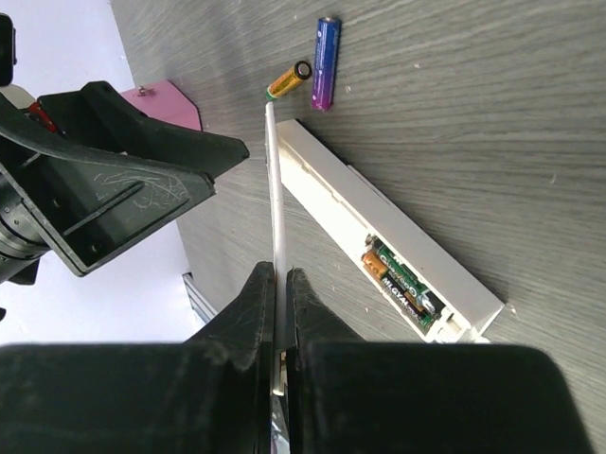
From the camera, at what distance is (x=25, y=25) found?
0.58 meters

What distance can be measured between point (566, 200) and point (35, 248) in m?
0.28

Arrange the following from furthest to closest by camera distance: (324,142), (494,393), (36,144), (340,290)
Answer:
(340,290) → (324,142) → (36,144) → (494,393)

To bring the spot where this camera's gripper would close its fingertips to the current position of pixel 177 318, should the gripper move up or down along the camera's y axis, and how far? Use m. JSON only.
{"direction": "down", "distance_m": 0.168}

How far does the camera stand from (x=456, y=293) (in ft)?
0.53

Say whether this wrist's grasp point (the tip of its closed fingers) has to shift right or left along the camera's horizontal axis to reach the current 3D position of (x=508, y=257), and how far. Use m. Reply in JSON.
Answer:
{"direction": "right", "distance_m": 0.084}

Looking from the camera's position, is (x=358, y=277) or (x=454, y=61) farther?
(x=358, y=277)

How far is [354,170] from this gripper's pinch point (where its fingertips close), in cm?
8.6

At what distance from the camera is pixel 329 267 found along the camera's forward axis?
10.93 inches

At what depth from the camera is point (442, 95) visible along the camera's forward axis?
0.15 m

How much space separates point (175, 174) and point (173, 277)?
640 mm

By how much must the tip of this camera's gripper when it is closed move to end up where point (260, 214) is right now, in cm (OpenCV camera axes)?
(-2.9, -2.8, 20.0)

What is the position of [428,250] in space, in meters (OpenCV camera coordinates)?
(0.054, 0.010, 0.177)

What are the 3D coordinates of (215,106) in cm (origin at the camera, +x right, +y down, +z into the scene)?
(-7.7, -10.6, 35.8)

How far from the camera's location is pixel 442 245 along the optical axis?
181mm

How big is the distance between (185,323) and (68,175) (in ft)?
2.23

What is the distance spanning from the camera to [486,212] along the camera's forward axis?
0.16 meters

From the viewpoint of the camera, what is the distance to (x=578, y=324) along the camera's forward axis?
0.458 feet

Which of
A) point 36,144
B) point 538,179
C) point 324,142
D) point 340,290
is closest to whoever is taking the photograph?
point 538,179

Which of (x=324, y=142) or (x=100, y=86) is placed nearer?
(x=324, y=142)

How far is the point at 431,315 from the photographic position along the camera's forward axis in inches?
6.63

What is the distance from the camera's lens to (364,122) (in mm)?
198

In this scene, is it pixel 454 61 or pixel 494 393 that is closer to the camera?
pixel 494 393

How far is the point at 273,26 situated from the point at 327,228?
0.12 m

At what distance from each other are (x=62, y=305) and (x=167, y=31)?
533mm

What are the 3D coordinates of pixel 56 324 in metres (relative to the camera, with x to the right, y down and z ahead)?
(-0.435, 0.173, 0.703)

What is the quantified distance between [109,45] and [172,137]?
49.4 centimetres
